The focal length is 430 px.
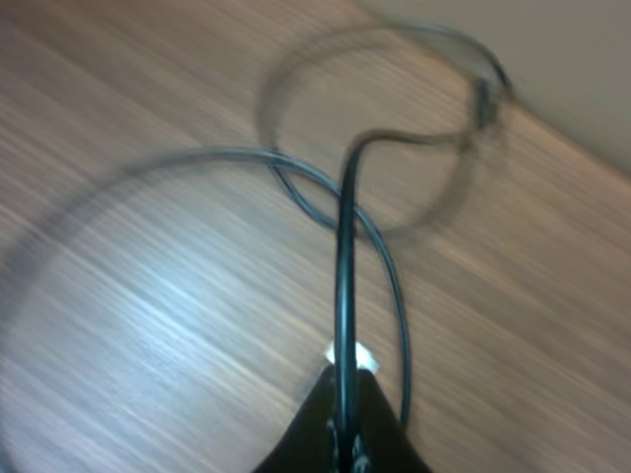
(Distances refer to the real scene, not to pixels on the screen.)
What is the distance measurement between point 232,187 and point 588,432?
7.48 inches

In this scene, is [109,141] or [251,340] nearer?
[251,340]

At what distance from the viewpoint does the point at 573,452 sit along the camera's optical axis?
167mm

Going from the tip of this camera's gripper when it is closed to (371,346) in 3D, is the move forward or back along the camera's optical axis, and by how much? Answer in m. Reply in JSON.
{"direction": "forward", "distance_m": 0.084}

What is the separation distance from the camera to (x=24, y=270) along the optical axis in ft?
0.601

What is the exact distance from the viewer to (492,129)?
8.65 inches

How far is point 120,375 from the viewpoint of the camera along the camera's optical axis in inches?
6.74

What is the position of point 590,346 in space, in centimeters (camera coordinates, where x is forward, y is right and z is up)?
(18.3, 12.6, -5.0)

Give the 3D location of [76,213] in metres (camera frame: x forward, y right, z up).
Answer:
(0.193, -0.103, 0.010)

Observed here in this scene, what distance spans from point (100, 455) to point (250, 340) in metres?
0.066

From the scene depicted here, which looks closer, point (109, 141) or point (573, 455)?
point (573, 455)

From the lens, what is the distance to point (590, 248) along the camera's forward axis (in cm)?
19.9

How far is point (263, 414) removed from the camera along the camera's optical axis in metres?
0.168

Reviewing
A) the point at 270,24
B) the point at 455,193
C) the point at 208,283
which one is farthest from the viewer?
the point at 270,24

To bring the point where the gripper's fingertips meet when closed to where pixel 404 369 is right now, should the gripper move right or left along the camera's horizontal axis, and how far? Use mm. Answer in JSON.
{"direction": "right", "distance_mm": 30}

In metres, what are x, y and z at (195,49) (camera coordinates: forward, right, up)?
(0.227, -0.062, 0.097)

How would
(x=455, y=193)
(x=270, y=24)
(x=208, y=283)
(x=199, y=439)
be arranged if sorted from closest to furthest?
1. (x=199, y=439)
2. (x=208, y=283)
3. (x=455, y=193)
4. (x=270, y=24)

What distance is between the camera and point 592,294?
19.1 cm

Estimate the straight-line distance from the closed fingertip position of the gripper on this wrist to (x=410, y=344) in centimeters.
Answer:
9.2

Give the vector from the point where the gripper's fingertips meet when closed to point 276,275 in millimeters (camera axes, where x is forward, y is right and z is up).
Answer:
(93, -24, 17)

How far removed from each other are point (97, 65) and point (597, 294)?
268mm

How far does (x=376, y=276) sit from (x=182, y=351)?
0.284 ft

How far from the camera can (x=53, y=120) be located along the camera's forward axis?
0.683 ft

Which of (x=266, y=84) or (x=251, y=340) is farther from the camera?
(x=266, y=84)

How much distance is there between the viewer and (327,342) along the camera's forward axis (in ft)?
0.586

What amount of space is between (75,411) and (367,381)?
134 mm

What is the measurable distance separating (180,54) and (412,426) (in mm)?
209
